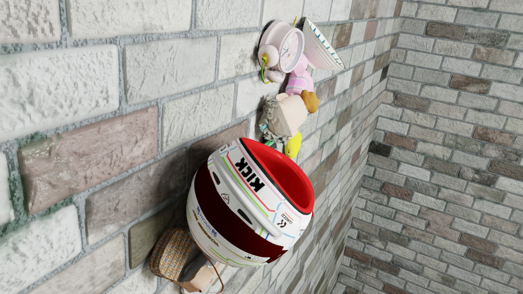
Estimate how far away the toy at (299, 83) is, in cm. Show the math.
Endpoints: (301, 54), (315, 112)
Actual span ~ 15.9 cm
Span in pixels = sqrt((315 - 301)**2 + (112 - 54)**2) = 60 px
Focal length ~ 370 px
Distance = focal length * actual span / span in pixels = 370 * 15.9 / 60 = 98.0 cm
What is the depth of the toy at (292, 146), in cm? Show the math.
Endpoints: (300, 133), (286, 156)
Actual span ~ 8.4 cm
Span in pixels = sqrt((300 - 286)**2 + (156 - 133)**2) = 27 px
Distance = focal length * actual span / span in pixels = 370 * 8.4 / 27 = 115.1 cm
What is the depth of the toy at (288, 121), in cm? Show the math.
Endpoints: (262, 107), (317, 107)
Actual span ~ 14.0 cm
Span in pixels = 317 - 262 = 55 px
Distance = focal length * actual span / span in pixels = 370 * 14.0 / 55 = 94.2 cm
